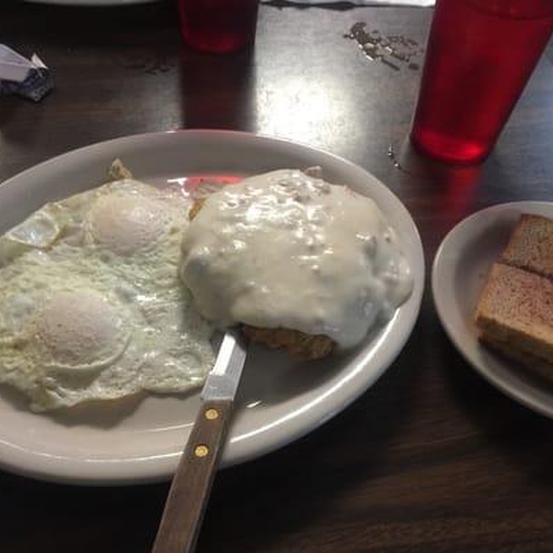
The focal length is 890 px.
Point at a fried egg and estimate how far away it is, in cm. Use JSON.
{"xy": [82, 303], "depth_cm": 43.9}
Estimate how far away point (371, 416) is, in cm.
43.5
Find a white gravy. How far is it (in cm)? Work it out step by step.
Location: (295, 259)
Opposite edges: (184, 239), (411, 275)
Span in the image = sqrt((411 - 184)^2 + (275 - 239)^2) = 230 px
Real span ≈ 11.3 cm
Distance from the camera = focal length * real span / span in the image = 890 * 11.3 / 230 = 43.7 cm
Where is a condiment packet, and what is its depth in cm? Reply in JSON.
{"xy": [11, 69], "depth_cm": 58.9}
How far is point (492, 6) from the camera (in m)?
0.48
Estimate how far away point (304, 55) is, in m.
0.66
